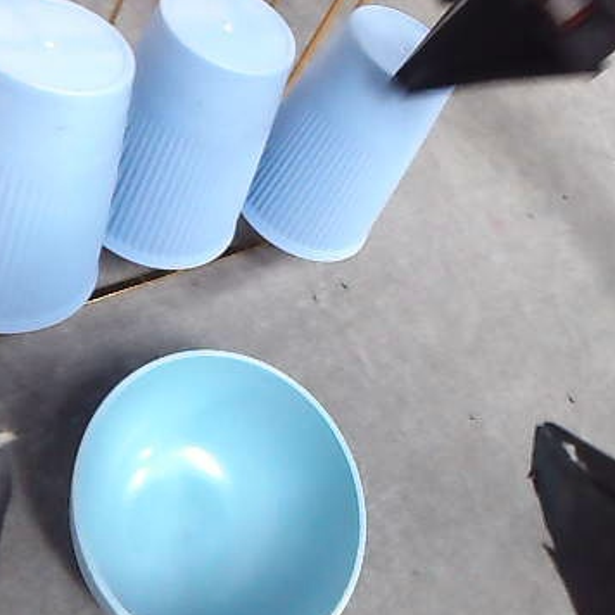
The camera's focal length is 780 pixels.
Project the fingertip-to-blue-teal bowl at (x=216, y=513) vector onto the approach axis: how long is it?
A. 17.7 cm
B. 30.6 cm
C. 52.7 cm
A
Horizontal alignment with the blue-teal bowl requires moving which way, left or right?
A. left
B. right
A
